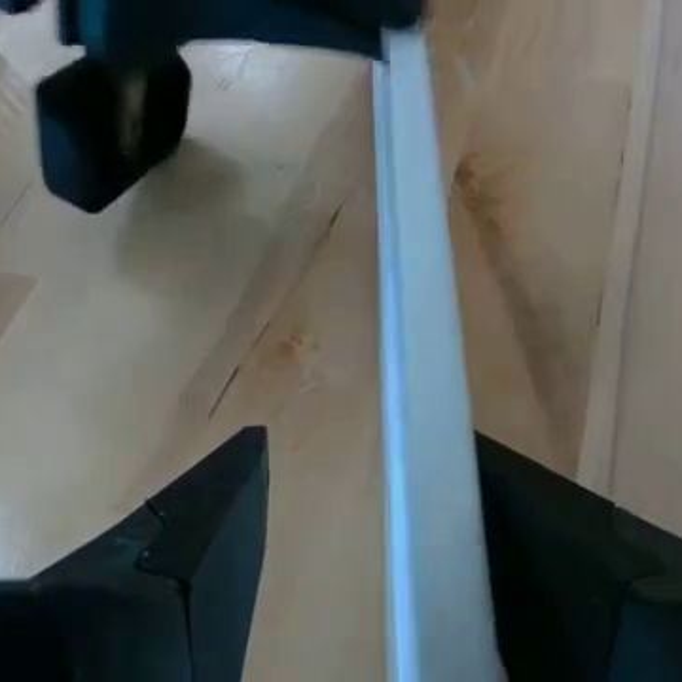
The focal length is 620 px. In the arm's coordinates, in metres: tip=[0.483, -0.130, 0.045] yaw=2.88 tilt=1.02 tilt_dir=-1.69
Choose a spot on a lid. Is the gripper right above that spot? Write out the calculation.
Lid: at (423, 381)
Spot straight below the gripper: (389, 532)
Offset right in the image ≈ 0.013 m
Offset up in the image ≈ 0.001 m
Image right, in the arm's axes = (cos(yaw), sin(yaw)) = (cos(2.88), sin(2.88)) = (-0.966, 0.259)
Image up, in the arm's axes = (-sin(yaw), cos(yaw)) = (-0.259, -0.966)
Move = offset right × image right + offset up × image up = 0.013 × (-0.966, 0.259) + 0.001 × (-0.259, -0.966) = (-0.013, 0.002) m
Goal = tip + move = (0.483, -0.130) + (-0.013, 0.002) = (0.470, -0.128) m
Length of the move = √((-0.013)² + 0.002²) = 0.013 m
Lined up (within 0.02 m)? 0.013 < 0.02, so yes
